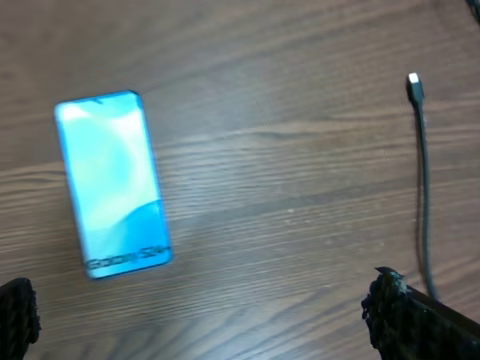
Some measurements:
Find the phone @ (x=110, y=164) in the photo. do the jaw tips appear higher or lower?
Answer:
Lower
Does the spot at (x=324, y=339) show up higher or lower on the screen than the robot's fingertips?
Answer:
Lower
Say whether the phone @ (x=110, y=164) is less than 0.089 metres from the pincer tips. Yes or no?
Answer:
No
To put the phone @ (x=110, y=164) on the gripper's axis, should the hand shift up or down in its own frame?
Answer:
Down
